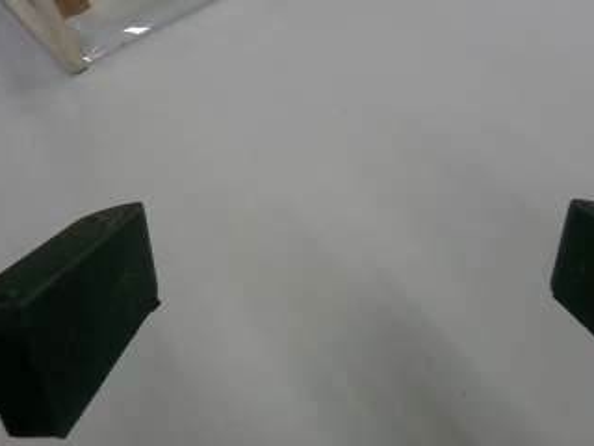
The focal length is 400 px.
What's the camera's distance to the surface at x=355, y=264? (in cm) Approximately 16.1 centimetres.
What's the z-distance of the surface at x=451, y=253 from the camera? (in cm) Approximately 15.7 centimetres.
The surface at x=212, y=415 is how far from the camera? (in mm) Approximately 139 millimetres.
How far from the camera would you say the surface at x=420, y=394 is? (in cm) Approximately 13.3 centimetres.
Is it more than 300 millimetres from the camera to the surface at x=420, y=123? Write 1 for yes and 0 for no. 0
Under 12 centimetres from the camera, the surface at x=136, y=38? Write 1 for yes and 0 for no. 0
